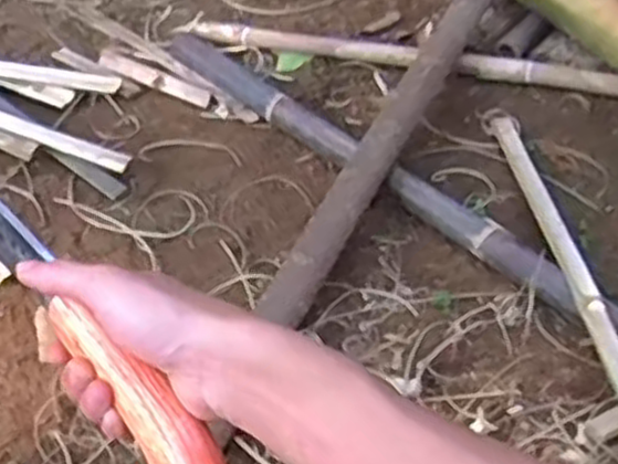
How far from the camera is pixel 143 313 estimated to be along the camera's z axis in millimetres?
411

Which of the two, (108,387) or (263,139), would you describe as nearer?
(108,387)

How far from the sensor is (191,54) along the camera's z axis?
1.378m

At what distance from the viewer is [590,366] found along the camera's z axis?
3.408 ft

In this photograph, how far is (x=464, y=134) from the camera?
134.5 centimetres

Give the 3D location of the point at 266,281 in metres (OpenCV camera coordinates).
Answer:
(-0.055, 0.064, 1.107)

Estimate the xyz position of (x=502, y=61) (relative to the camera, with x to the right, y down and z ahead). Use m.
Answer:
(0.309, -0.273, 1.391)

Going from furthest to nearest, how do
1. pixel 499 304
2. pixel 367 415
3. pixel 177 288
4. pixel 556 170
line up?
pixel 556 170, pixel 499 304, pixel 177 288, pixel 367 415

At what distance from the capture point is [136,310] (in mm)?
412

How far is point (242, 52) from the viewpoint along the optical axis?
4.662 feet

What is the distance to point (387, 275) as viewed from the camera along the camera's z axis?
3.749ft

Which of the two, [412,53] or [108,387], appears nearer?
[108,387]

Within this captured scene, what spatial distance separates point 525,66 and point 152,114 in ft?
1.970

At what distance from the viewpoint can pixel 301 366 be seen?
1.293ft

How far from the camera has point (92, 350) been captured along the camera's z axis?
0.439m

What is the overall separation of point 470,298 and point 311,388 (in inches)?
30.38

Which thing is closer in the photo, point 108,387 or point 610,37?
point 108,387

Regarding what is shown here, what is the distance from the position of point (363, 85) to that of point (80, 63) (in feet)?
1.555

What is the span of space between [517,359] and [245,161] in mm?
486

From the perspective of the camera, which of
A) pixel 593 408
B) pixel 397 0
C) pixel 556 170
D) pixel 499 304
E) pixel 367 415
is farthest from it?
pixel 397 0

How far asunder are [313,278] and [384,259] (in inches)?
5.74

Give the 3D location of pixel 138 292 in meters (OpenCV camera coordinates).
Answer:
(-0.084, 0.030, 0.412)
